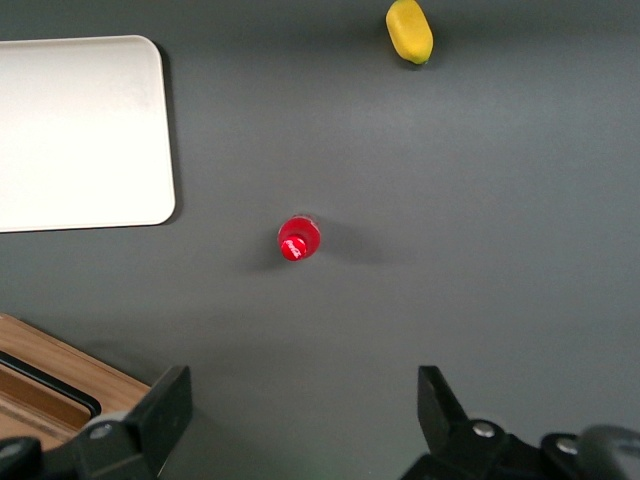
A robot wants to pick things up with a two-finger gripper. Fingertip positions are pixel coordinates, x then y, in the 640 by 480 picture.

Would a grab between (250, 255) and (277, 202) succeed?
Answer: No

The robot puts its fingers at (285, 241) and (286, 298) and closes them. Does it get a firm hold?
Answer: No

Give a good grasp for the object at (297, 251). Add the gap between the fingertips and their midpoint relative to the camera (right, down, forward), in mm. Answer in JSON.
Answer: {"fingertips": [[275, 228], [318, 251]], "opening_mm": 55, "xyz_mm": [-32, 0, 440]}

